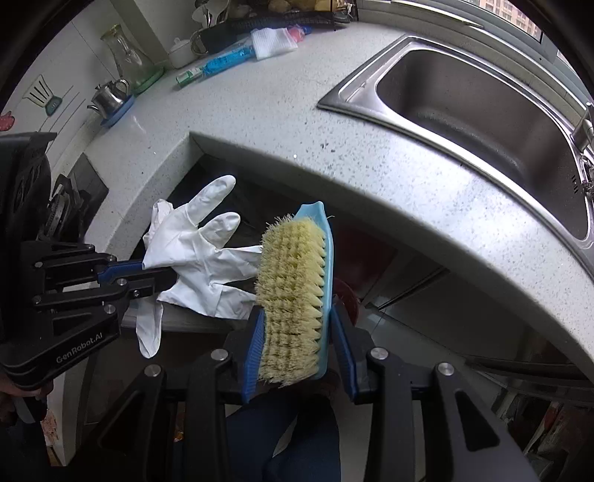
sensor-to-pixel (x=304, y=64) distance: 247 millimetres
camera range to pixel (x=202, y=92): 273 millimetres
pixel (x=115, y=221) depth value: 212 millimetres
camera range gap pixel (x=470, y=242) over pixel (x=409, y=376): 65 millimetres
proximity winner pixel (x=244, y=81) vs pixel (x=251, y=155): pixel (x=251, y=155)
